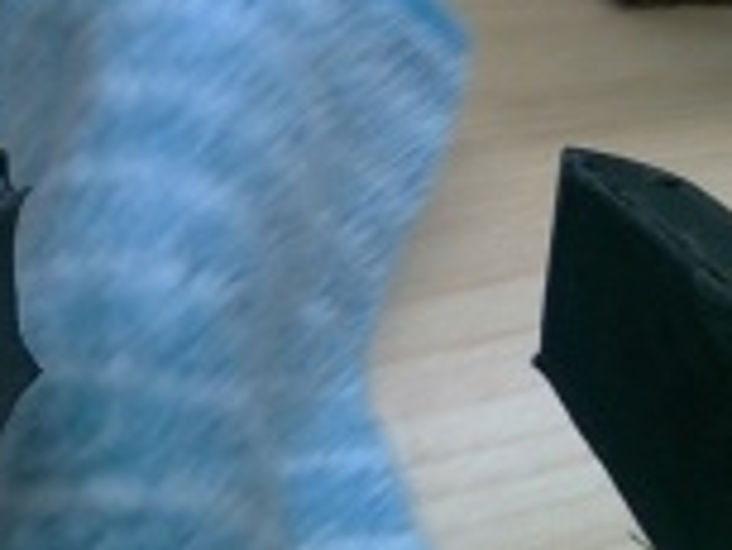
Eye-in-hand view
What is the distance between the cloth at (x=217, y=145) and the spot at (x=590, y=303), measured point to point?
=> 5.2 cm
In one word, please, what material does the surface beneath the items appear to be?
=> Wood
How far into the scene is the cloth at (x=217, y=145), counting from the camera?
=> 13.0 cm
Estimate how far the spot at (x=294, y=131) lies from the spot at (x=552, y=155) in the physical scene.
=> 10.4 cm
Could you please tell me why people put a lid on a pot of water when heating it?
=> So it boils faster.
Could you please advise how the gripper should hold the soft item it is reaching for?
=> Pinch a fold gently.
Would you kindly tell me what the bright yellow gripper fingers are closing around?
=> The fingers are black, around some fabric.
